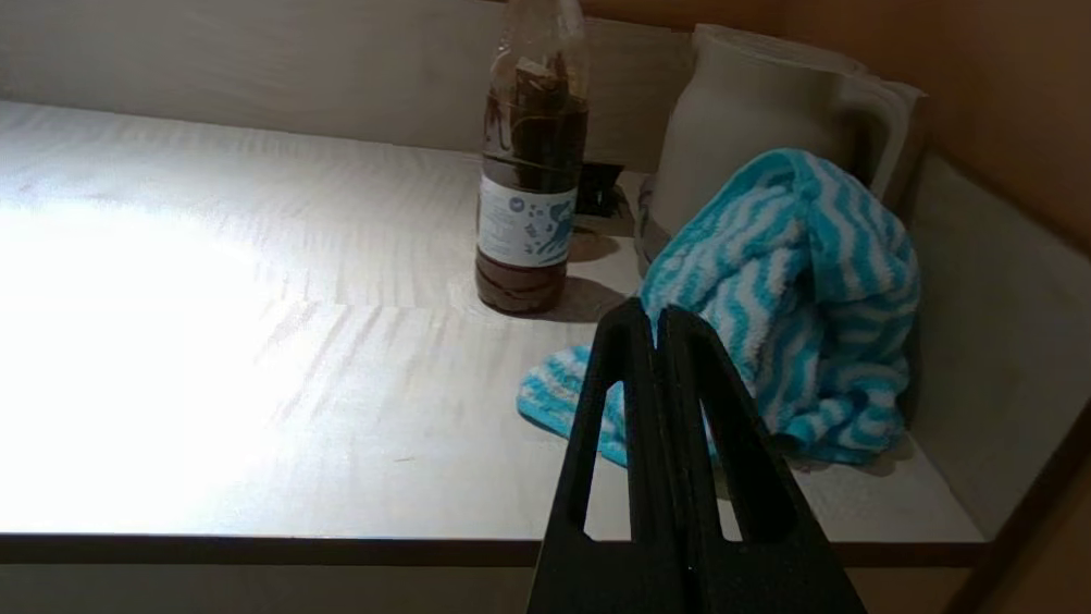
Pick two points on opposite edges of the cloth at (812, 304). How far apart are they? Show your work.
Actual span ≈ 16.1 cm
Endpoints: (706, 206), (903, 389)
Span in the image = √((903 - 706)² + (389 - 206)²) = 269 px
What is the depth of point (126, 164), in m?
0.601
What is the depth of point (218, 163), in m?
0.631
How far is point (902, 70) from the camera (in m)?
0.514
